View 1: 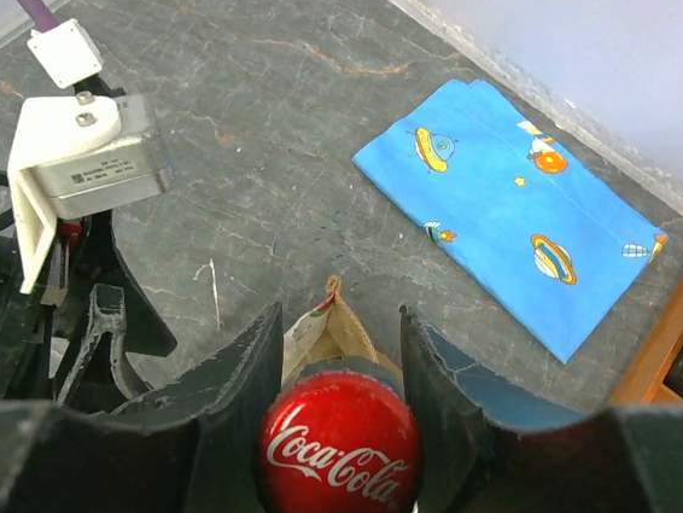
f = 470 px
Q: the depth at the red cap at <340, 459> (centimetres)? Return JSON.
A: {"answer_cm": 8.7}
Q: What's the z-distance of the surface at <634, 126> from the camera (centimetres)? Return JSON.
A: {"answer_cm": 46.7}
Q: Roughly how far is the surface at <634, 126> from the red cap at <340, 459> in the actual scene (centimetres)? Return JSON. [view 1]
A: {"answer_cm": 50.9}
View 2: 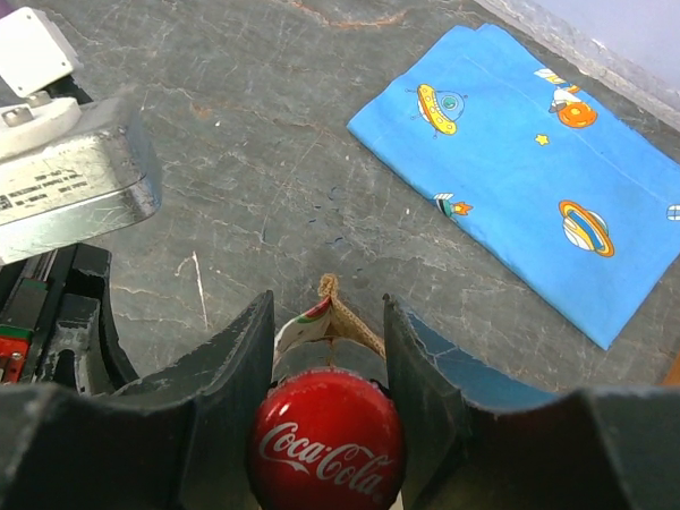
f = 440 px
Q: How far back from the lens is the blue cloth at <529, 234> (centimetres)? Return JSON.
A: {"answer_cm": 37.1}
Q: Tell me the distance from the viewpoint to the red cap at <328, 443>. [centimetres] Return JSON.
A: {"answer_cm": 8.7}
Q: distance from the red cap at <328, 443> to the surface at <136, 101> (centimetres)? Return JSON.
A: {"answer_cm": 41.3}
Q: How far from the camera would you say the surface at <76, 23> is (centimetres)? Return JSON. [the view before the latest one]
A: {"answer_cm": 17.5}
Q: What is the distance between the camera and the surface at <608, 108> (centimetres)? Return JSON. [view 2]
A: {"answer_cm": 41.5}
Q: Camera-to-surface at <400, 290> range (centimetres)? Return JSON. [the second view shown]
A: {"answer_cm": 37.0}
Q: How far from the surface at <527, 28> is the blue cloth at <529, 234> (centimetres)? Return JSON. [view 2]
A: {"answer_cm": 21.4}
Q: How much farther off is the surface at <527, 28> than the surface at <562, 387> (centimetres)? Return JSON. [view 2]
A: {"answer_cm": 7.9}
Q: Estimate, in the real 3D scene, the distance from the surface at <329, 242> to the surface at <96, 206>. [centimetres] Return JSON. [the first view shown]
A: {"answer_cm": 31.0}
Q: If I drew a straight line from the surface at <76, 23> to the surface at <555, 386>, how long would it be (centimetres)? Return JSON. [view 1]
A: {"answer_cm": 44.3}
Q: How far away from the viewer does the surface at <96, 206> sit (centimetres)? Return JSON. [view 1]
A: {"answer_cm": 16.5}
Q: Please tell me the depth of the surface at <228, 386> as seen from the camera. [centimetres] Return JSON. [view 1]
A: {"answer_cm": 8.5}
